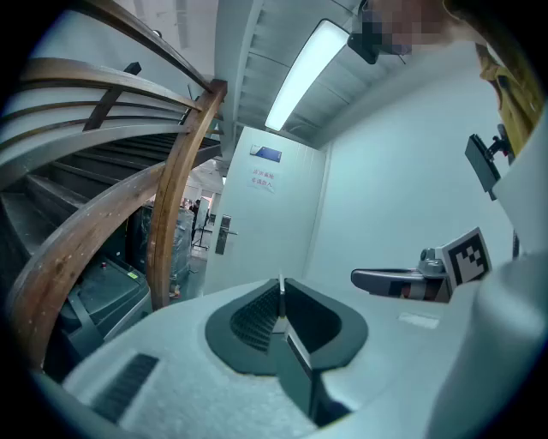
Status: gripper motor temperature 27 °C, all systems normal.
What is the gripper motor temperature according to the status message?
The gripper motor temperature is 27 °C.
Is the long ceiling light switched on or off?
The ceiling light is switched on.
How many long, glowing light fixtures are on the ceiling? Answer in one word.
One
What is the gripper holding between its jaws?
The gripper isn't holding anything.
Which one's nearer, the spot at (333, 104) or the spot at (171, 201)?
The spot at (171, 201).
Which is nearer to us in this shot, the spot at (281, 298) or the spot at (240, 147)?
I'd say the spot at (281, 298).
